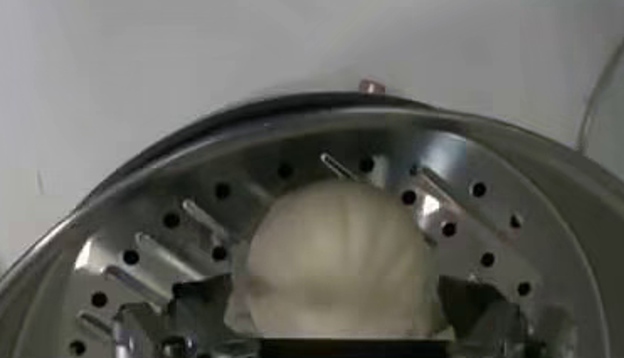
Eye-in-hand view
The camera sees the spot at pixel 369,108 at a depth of 17.3 cm.
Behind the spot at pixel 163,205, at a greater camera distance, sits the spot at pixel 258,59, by 14.0 cm.
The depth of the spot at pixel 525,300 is 26.4 cm.
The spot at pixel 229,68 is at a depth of 36.6 cm.
